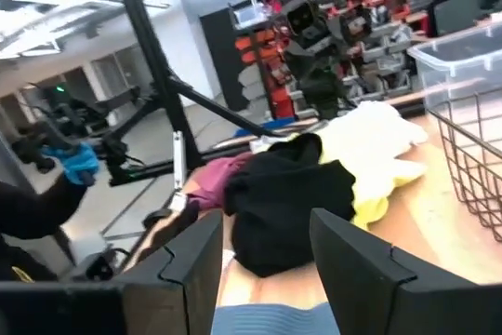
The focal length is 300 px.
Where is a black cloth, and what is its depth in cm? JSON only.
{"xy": [282, 185], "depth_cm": 37.0}
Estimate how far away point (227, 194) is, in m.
0.459
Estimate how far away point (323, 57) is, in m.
0.523
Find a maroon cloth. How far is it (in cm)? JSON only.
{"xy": [211, 178], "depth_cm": 56.3}
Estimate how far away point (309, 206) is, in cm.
34.9
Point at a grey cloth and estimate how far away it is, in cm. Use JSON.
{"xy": [267, 319], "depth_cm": 27.7}
